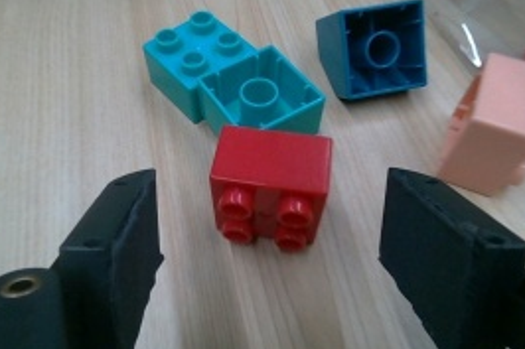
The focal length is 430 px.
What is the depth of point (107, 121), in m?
0.167
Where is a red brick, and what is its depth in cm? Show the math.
Location: (271, 186)
Edges: (209, 183), (327, 196)
Size in pixels = sqrt((327 - 209)**2 + (196 - 183)**2) = 119 px
Real size ~ 3.1 cm
Distance = focal length * real size / size in pixels = 430 * 3.1 / 119 = 11.2 cm
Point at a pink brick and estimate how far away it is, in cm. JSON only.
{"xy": [502, 127], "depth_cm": 12.0}
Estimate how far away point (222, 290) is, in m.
0.129
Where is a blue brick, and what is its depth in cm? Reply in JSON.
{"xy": [375, 50], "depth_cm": 16.3}
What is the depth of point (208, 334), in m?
0.122
